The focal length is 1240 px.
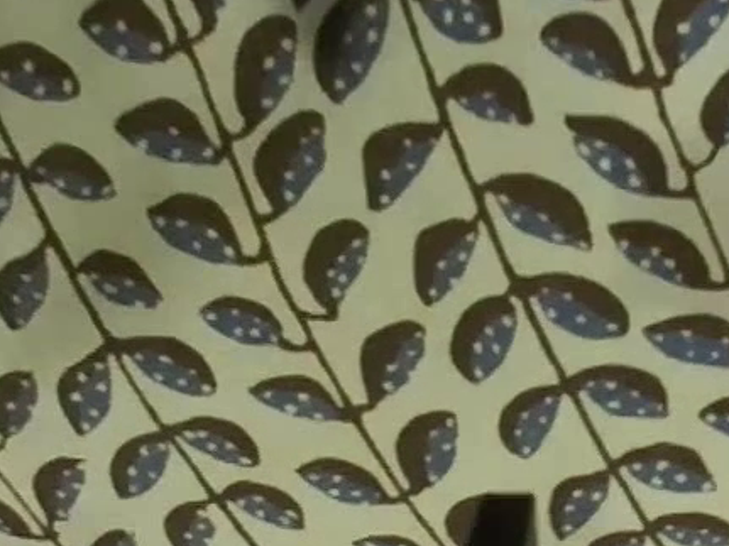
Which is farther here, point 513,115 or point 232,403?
point 232,403

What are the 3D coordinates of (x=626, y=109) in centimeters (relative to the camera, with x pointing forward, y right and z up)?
(23.3, 4.9, 3.1)

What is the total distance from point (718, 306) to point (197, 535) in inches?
5.16

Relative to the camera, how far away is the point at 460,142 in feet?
0.790

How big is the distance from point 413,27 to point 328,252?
4.7 cm

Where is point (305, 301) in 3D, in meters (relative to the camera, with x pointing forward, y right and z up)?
(0.259, -0.011, -0.006)

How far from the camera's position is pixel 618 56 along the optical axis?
0.758 ft

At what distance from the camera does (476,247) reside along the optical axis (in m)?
0.245

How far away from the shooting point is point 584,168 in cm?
23.7

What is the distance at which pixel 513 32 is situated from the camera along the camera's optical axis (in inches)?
9.22

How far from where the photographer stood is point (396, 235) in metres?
0.248

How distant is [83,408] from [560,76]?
12.7 cm

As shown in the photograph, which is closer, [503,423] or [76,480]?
[503,423]

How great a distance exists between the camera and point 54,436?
0.291 metres

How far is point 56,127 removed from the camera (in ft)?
0.870

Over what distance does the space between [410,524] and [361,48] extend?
0.336 ft

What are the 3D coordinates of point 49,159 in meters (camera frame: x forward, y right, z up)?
(0.268, -0.060, 0.021)

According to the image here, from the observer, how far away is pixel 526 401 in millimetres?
253

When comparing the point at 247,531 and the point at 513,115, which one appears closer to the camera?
the point at 513,115

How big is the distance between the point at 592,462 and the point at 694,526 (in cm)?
2.8

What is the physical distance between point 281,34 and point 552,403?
0.288 feet
